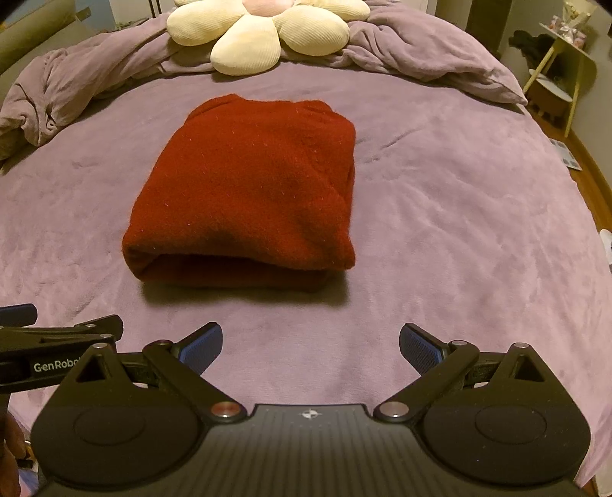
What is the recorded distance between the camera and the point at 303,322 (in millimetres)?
268

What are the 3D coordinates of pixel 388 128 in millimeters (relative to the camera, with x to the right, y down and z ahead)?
(128, -212, 417)

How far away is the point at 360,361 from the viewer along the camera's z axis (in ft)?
0.813

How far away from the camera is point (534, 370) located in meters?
0.064

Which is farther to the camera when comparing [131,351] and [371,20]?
[371,20]

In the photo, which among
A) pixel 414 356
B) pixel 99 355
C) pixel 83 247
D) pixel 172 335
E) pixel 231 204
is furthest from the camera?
pixel 83 247

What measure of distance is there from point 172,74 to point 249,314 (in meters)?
0.701

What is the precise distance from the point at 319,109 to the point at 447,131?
0.765ft

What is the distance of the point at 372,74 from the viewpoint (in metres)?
0.526

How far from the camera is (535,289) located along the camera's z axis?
266mm

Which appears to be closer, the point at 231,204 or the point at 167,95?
the point at 231,204

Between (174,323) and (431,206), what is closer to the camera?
(174,323)

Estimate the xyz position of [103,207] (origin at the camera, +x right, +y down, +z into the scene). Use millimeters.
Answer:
(-327, -81, 362)

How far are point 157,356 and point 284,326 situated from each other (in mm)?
193

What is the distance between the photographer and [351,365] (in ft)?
0.809

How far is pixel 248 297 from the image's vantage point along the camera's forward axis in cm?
28.1

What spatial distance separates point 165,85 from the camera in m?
0.562

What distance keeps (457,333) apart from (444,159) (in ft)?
0.861

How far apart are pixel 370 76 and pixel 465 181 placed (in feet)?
1.126

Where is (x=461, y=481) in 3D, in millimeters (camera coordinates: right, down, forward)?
(27, 39, 33)

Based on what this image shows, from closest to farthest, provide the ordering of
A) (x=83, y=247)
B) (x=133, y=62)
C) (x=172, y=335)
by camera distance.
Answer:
(x=172, y=335) → (x=83, y=247) → (x=133, y=62)

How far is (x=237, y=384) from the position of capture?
0.792 feet

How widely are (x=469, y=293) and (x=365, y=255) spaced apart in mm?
123
